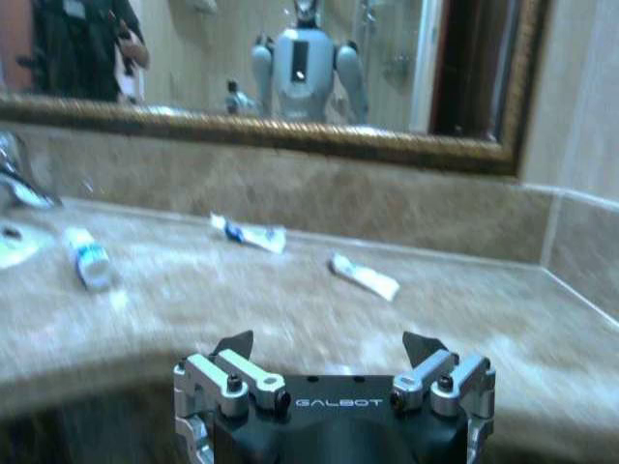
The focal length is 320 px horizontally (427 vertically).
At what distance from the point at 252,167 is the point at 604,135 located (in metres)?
0.616

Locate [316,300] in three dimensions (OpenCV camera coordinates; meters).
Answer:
(0.008, 0.064, 0.439)

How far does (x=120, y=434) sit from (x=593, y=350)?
1.877ft

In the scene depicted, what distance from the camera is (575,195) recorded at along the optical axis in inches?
21.40

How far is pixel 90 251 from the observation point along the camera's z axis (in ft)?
1.340

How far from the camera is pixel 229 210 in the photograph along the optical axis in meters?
0.697

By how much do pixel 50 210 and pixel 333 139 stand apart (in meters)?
0.621

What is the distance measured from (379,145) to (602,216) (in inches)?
14.13

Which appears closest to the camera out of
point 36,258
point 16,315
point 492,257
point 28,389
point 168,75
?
point 28,389

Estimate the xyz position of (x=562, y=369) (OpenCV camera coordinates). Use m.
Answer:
(0.291, 0.114, 0.360)

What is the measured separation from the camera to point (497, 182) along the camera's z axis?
0.607m

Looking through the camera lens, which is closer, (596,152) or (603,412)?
(603,412)

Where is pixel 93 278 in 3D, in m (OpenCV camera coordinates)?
(-0.280, 0.039, 0.403)

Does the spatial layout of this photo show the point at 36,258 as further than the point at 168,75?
No

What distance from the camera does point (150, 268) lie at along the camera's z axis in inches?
18.70

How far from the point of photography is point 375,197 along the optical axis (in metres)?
0.629

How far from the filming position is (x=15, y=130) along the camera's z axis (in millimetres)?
710

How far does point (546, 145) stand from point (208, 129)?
0.674 m

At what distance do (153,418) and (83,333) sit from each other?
0.101 m

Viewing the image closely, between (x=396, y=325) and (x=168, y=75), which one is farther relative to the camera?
(x=168, y=75)

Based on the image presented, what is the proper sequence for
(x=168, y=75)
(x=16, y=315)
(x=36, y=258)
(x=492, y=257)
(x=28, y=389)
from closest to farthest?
1. (x=28, y=389)
2. (x=16, y=315)
3. (x=36, y=258)
4. (x=492, y=257)
5. (x=168, y=75)

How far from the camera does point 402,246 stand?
0.640 m

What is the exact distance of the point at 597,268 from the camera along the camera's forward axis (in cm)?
48.0
